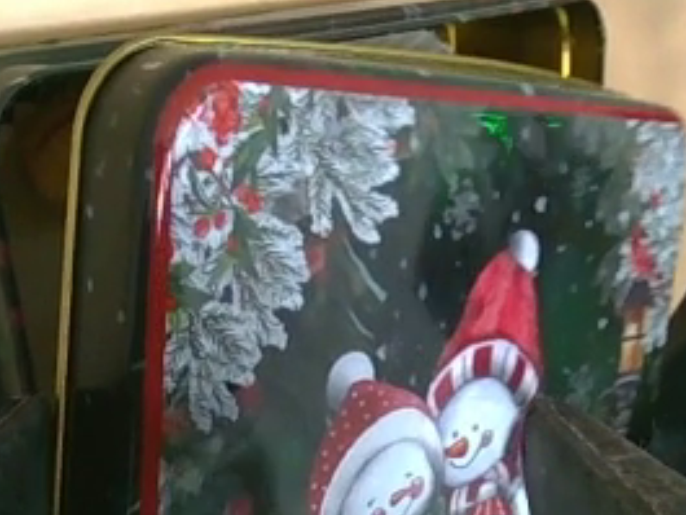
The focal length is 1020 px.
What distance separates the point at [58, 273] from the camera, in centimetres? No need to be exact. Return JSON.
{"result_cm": 16}
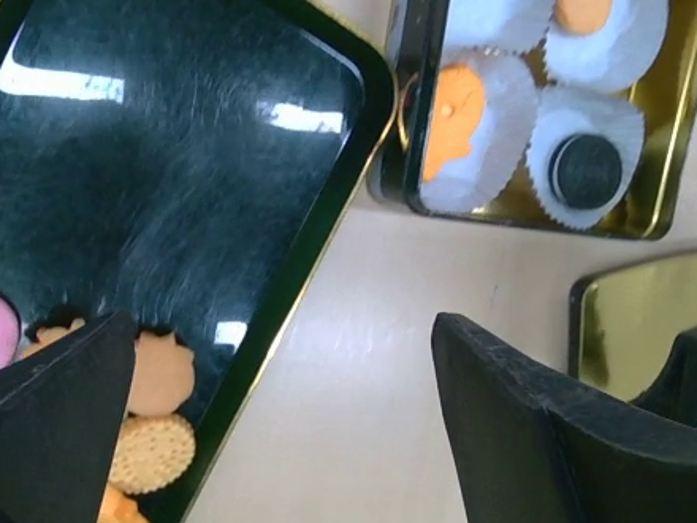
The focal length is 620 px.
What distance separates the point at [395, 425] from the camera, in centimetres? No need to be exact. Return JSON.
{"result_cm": 39}
